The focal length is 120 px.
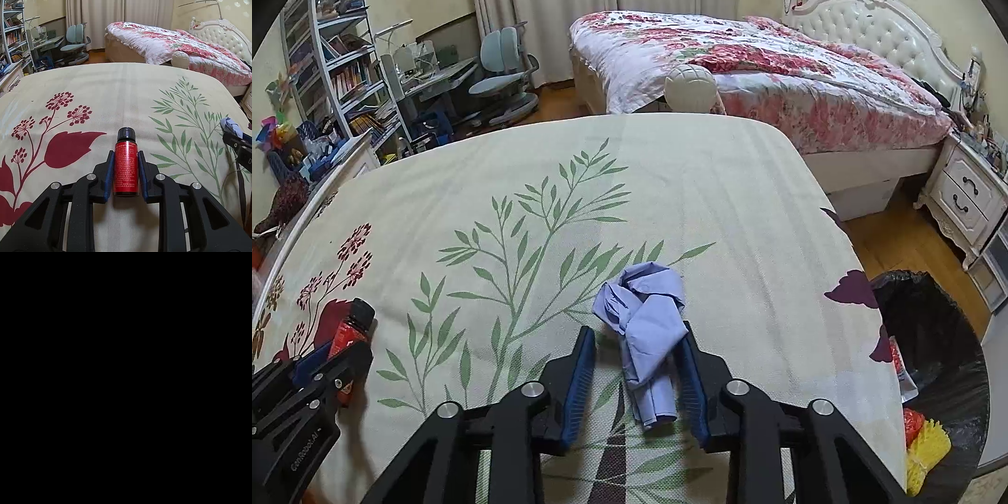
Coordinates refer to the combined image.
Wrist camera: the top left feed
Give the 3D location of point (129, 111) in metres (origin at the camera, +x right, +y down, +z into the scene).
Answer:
(0.005, -0.021, 0.174)

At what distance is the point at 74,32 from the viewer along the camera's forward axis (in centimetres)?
154.8

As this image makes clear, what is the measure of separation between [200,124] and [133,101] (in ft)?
0.372

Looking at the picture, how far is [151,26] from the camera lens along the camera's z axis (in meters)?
2.059

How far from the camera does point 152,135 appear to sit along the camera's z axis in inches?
5.83

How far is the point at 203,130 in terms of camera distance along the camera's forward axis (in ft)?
0.508

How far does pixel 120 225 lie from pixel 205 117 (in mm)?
199

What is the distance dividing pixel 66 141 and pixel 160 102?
0.506 feet

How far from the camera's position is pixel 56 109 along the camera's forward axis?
0.580 feet

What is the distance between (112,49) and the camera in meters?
1.525

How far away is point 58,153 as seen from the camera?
0.419 feet

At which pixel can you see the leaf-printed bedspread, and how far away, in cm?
[118,92], 20.4 cm

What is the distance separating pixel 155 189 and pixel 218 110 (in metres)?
0.221

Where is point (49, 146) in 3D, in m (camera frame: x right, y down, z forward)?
(-0.101, 0.027, 0.133)

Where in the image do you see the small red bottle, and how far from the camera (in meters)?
[126,171], 0.094 meters

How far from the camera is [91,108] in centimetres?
17.8

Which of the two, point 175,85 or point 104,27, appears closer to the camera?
point 175,85

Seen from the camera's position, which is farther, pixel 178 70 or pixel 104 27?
pixel 104 27

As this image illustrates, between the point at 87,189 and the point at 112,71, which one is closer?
the point at 87,189
